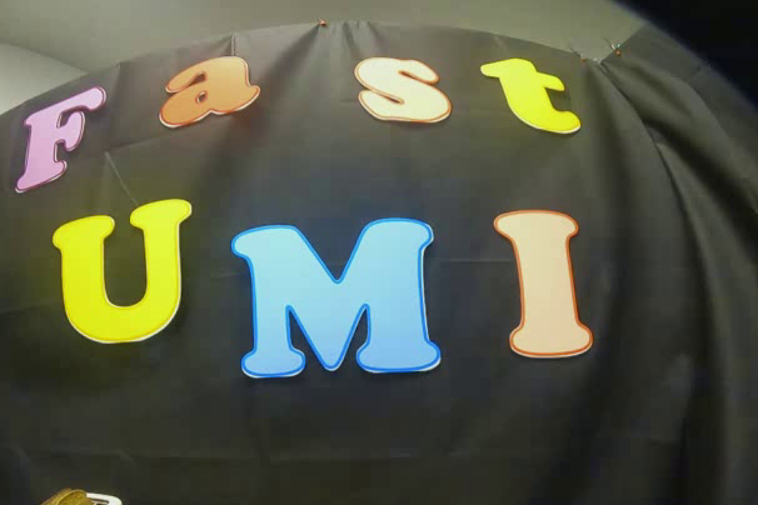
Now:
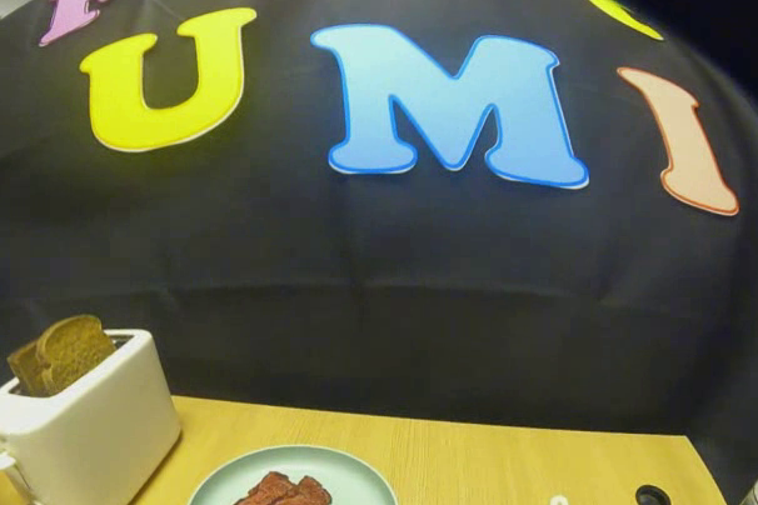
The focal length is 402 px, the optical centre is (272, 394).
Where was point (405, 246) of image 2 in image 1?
[296, 429]
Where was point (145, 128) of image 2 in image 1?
[108, 322]
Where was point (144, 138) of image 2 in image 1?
[107, 331]
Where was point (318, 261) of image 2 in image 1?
[235, 439]
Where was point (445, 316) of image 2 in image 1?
[328, 475]
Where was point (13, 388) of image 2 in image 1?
out of view
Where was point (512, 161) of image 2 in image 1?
[376, 356]
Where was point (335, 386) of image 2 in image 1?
out of view
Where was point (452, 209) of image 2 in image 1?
[332, 396]
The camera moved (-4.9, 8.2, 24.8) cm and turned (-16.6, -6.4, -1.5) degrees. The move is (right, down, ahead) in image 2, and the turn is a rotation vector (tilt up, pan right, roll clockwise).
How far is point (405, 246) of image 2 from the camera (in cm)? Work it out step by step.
Match in image 1: (296, 429)
Lens distortion: too large to triangulate
Depth ≈ 47.8 cm
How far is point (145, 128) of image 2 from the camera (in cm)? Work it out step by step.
Match in image 1: (108, 322)
Lens distortion: too large to triangulate
Depth ≈ 47.1 cm
